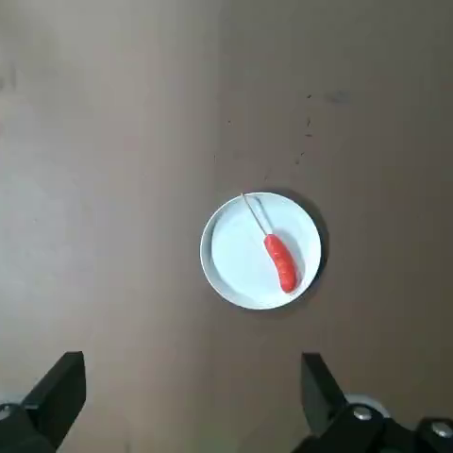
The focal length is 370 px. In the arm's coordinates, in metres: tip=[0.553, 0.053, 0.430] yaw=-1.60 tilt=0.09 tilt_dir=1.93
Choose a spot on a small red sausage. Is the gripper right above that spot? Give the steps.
Small red sausage: at (276, 247)
Where the gripper would land: (233, 223)
Offset right in the image ≈ 0.064 m
Offset up in the image ≈ -0.034 m
Image right, in the arm's axes = (cos(yaw), sin(yaw)) = (cos(-1.60), sin(-1.60)) = (-0.029, -1.000)
Image up, in the arm's axes = (-sin(yaw), cos(yaw)) = (1.000, -0.029)
Move = offset right × image right + offset up × image up = 0.064 × (-0.029, -1.000) + (-0.034) × (1.000, -0.029) = (-0.036, -0.063) m
Target = tip + move = (0.553, 0.053) + (-0.036, -0.063) = (0.517, -0.010) m
Distance to move = √((-0.036)² + (-0.063)²) = 0.073 m
Lined up (within 0.02 m)? 0.073 ≥ 0.02, so no
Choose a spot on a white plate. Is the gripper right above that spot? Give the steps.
White plate: at (238, 266)
Where the gripper would land: (233, 223)
Offset right in the image ≈ 0.007 m
Offset up in the image ≈ -0.070 m
Image right, in the arm's axes = (cos(yaw), sin(yaw)) = (cos(-1.60), sin(-1.60)) = (-0.029, -1.000)
Image up, in the arm's axes = (-sin(yaw), cos(yaw)) = (1.000, -0.029)
Move = offset right × image right + offset up × image up = 0.007 × (-0.029, -1.000) + (-0.070) × (1.000, -0.029) = (-0.070, -0.005) m
Target = tip + move = (0.553, 0.053) + (-0.070, -0.005) = (0.483, 0.048) m
Distance to move = √((-0.070)² + (-0.005)²) = 0.070 m
Lined up (within 0.02 m)? 0.070 ≥ 0.02, so no
